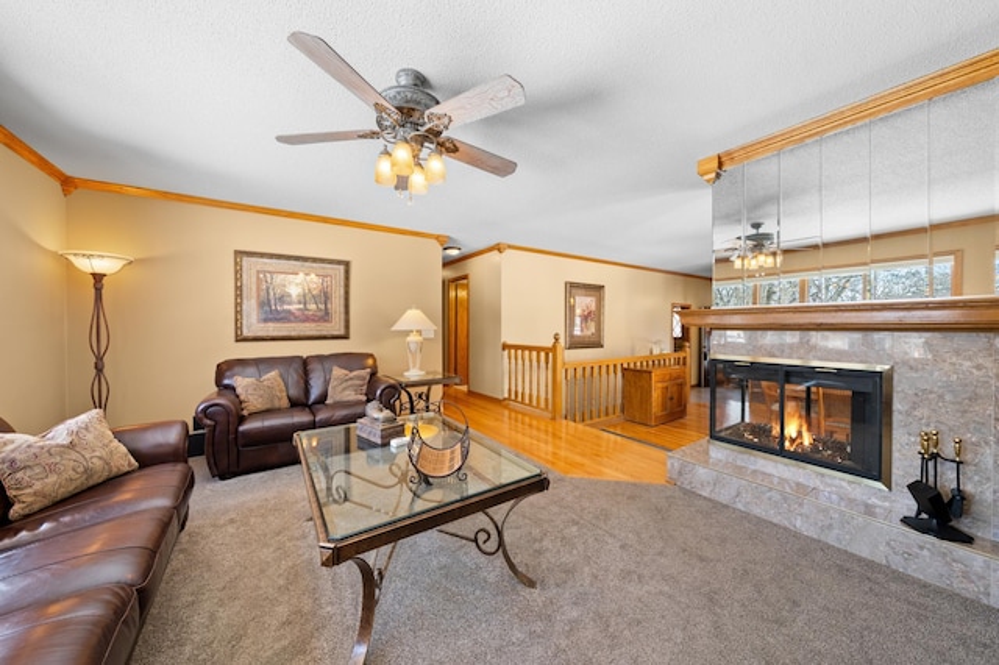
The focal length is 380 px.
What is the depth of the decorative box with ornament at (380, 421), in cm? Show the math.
Edges: (365, 406), (403, 434)
Actual size: about 29.3 cm
Size in pixels = sqrt((403 - 365)^2 + (434 - 406)^2) = 47 px
Distance = focal length * actual size / size in pixels = 380 * 29.3 / 47 = 236.9 cm
